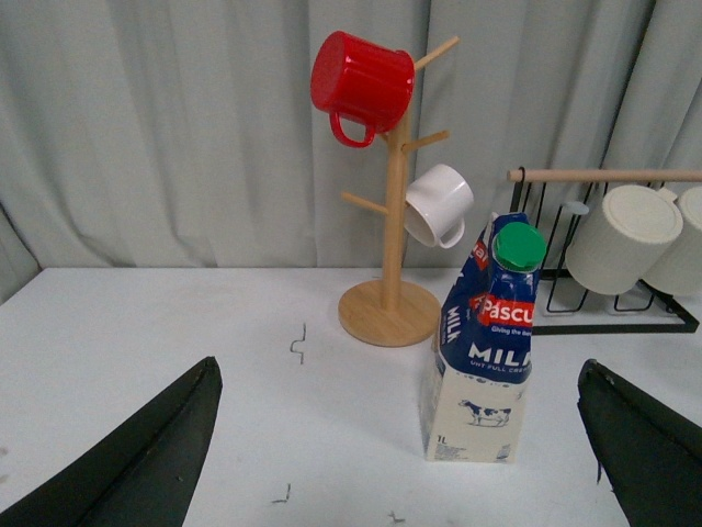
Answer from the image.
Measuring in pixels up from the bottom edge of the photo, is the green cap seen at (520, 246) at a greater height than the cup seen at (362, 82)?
no
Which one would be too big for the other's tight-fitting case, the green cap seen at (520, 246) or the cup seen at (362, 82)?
the cup
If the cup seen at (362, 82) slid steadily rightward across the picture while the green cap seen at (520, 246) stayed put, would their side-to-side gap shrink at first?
yes
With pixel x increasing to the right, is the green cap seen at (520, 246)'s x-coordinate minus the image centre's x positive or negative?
positive
